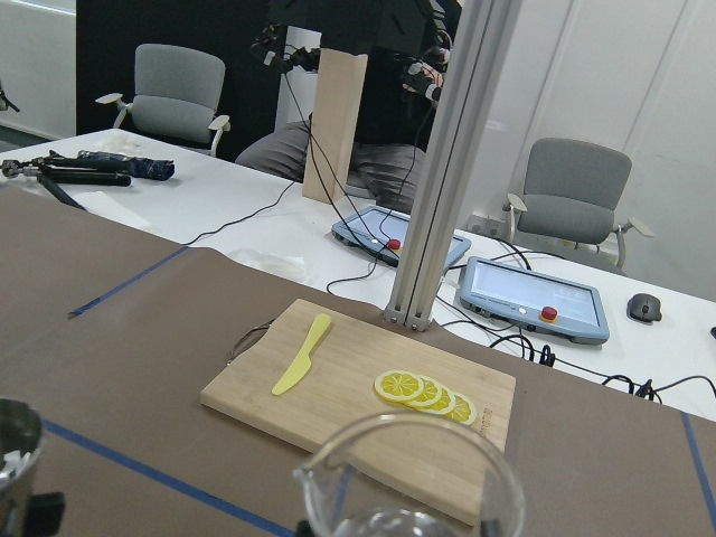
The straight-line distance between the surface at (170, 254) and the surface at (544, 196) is 71.7 in.
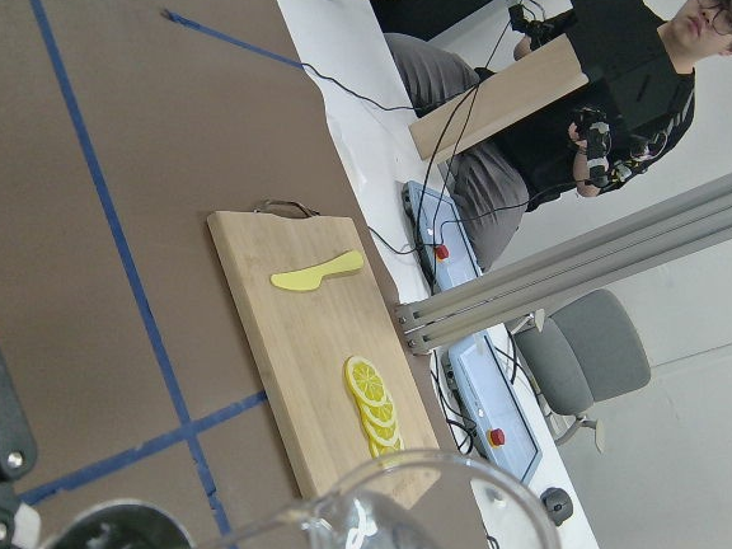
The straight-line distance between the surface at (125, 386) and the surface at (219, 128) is 12.2 in.
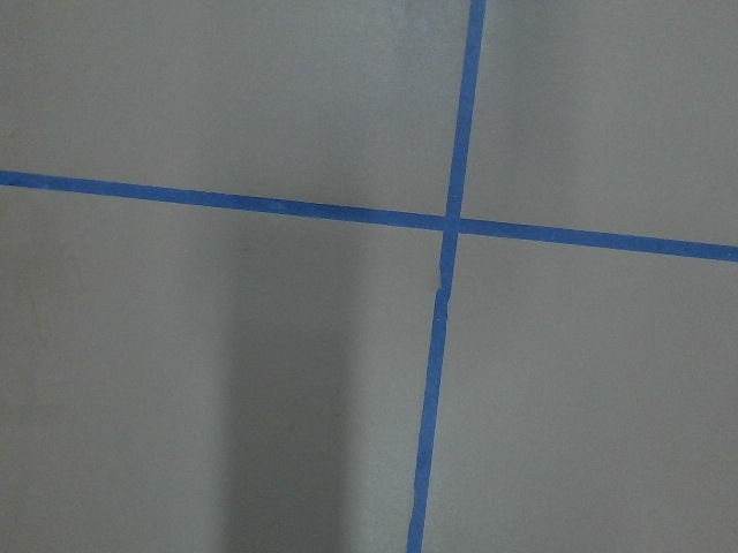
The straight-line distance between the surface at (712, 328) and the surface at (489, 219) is 6.5 in.
